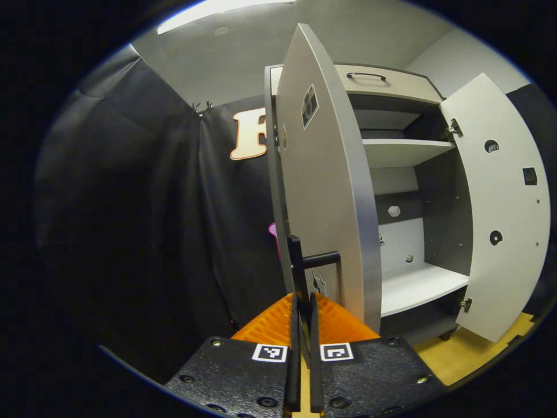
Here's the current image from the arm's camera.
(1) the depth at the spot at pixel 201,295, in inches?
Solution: I'd say 25.1 inches.
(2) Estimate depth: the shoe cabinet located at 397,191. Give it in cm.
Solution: About 55.0 centimeters from the camera.
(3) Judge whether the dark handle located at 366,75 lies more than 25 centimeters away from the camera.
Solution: Yes
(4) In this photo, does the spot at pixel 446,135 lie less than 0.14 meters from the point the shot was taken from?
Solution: No
